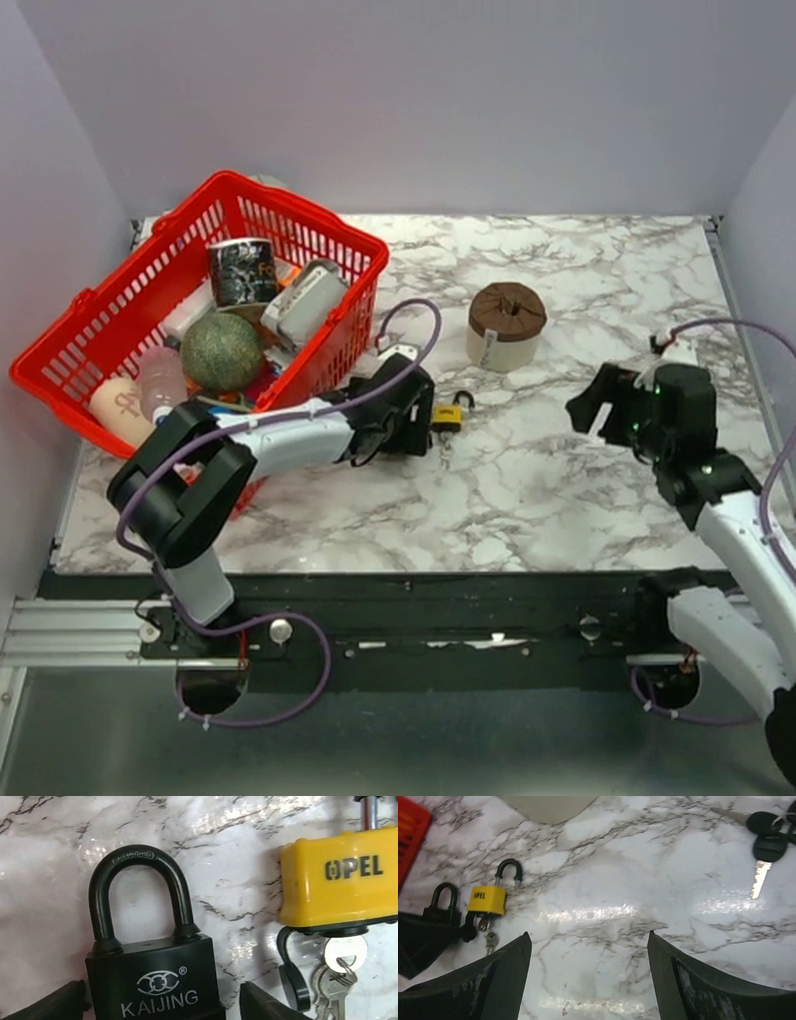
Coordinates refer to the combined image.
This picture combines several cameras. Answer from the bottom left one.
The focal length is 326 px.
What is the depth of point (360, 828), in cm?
14.7
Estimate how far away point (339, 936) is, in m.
0.135
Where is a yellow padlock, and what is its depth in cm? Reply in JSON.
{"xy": [344, 883], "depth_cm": 12.5}
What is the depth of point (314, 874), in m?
0.125
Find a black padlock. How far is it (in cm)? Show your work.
Location: (155, 998)
Edge pixels: (86, 965), (212, 942)
Span in the image = √((212 - 86)² + (965 - 942)²) = 128 px
True span ≈ 5.1 cm
Distance = focal length × true span / span in the image = 326 × 5.1 / 128 = 13.0 cm
